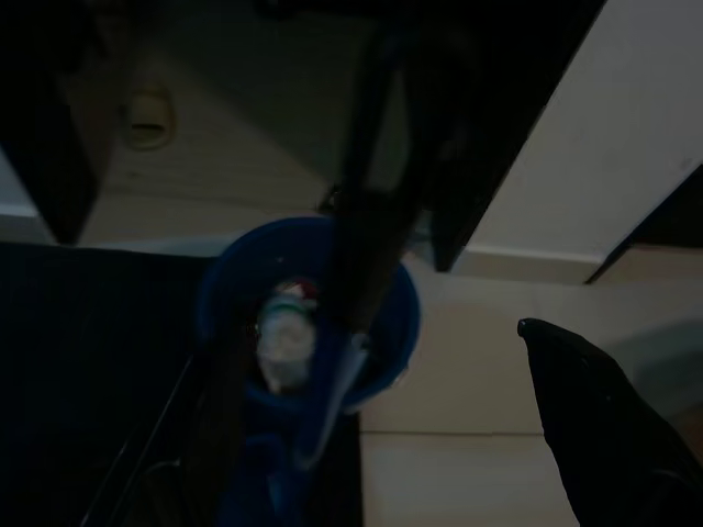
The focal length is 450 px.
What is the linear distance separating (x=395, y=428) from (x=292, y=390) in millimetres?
260

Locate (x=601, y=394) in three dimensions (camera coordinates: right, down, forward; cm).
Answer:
(4.4, 2.3, 7.7)

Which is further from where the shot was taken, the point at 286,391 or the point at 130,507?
the point at 286,391

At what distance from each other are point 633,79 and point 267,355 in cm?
61.3

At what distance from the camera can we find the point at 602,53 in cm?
56.8

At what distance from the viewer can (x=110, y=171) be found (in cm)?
97.0

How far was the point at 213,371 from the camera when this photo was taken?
0.081 metres

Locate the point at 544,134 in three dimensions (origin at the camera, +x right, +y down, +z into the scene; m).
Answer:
(0.295, -0.191, 0.670)

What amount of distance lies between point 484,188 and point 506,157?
0.235ft

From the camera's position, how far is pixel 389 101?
2.69 inches

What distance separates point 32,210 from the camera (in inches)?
31.11

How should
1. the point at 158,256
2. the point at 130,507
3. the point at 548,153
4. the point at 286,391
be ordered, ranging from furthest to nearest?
the point at 158,256
the point at 548,153
the point at 286,391
the point at 130,507

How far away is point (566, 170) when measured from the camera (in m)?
0.730

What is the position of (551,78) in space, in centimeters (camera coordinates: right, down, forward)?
(27.1, -24.4, 59.1)

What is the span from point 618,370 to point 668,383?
0.992 meters

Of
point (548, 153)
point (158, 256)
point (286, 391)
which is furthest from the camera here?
point (158, 256)

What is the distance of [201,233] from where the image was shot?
2.972 feet

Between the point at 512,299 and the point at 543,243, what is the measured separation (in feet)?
0.436

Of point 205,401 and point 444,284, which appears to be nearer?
point 205,401

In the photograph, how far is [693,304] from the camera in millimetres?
993

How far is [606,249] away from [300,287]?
634mm

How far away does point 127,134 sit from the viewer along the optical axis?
40.74 inches
